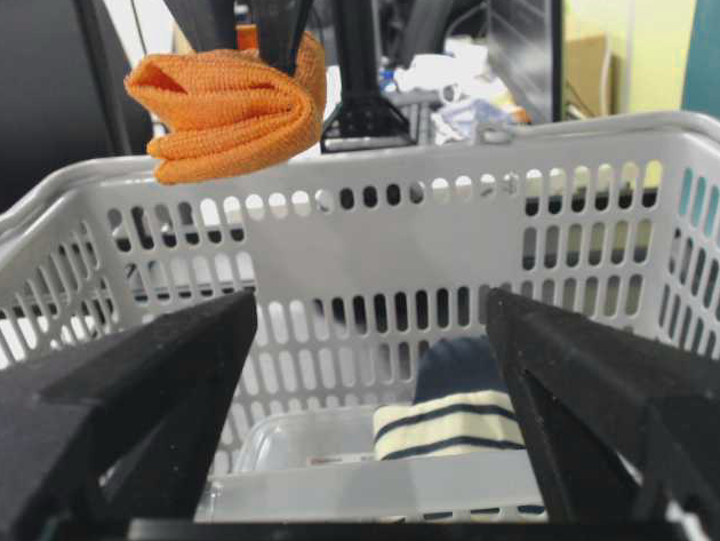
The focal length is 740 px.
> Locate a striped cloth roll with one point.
x=453, y=423
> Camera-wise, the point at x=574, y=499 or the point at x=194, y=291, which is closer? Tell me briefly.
The point at x=574, y=499 is nearer the lens.
